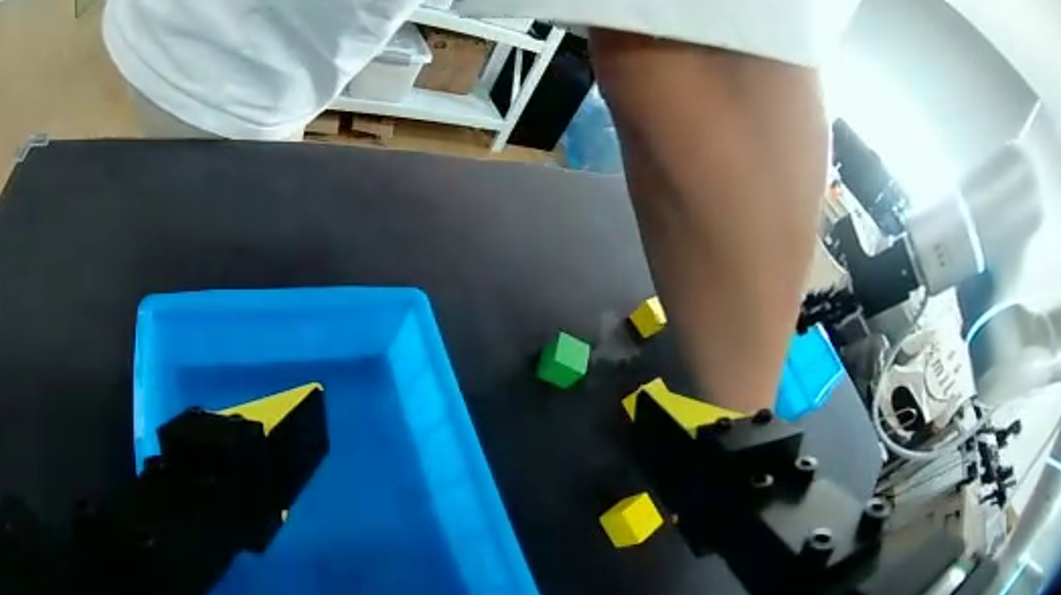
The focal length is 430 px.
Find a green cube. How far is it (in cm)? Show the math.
Location: (565, 361)
Endpoints: (553, 383), (576, 338)
Apparent span = √((576 − 553)² + (383 − 338)²) = 51 px
Real span ≈ 4.1 cm
Depth = focal length × real span / apparent span = 430 × 4.1 / 51 = 34.6 cm
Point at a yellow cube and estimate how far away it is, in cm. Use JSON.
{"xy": [632, 521], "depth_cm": 23.8}
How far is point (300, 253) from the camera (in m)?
0.315
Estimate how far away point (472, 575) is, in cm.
19.3
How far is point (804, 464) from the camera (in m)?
0.054
